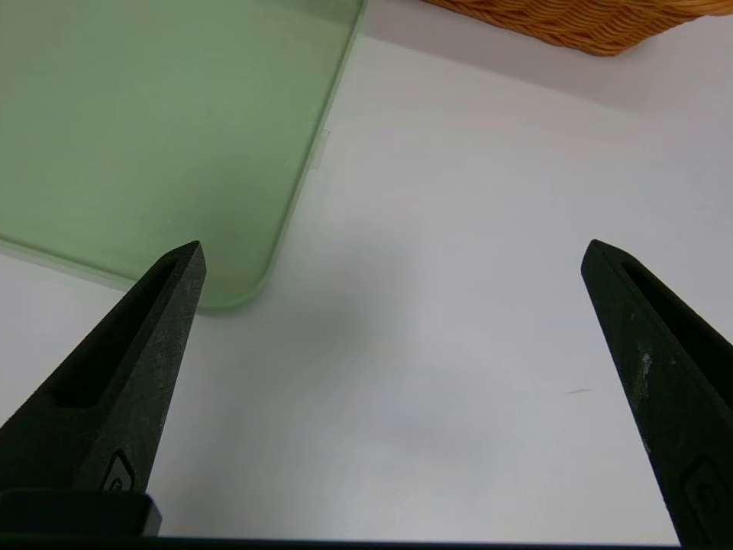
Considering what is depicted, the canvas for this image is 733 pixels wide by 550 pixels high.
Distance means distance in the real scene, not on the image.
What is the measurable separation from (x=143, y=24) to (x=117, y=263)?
0.569ft

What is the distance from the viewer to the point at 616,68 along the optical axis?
0.38 m

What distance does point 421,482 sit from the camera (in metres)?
0.28

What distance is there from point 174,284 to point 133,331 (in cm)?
1.4

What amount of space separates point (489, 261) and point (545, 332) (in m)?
0.06

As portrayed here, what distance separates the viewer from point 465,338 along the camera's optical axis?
303 mm

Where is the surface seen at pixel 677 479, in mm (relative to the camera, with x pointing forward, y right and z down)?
(82, 51, 34)

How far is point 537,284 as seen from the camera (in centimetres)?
31.8

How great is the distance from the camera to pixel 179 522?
0.26m

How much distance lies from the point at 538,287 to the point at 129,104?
29.1 cm

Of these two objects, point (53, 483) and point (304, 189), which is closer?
point (53, 483)

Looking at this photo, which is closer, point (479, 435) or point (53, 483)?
point (53, 483)

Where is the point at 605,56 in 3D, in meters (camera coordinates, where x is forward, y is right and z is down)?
(0.375, 0.178, -0.163)

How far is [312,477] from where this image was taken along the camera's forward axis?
10.67 inches

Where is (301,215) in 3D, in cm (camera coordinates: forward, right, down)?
(31.3, -4.1, -3.7)

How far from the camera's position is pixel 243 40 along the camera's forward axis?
1.126ft

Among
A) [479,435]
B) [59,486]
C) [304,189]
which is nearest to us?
[59,486]

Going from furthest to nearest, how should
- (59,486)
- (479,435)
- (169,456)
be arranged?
(479,435) → (169,456) → (59,486)

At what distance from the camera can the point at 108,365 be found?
0.267ft

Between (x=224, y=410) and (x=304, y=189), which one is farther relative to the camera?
(x=304, y=189)

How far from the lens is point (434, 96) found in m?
0.35

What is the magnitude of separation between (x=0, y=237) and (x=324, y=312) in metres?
0.20

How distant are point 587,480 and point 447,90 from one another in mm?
266
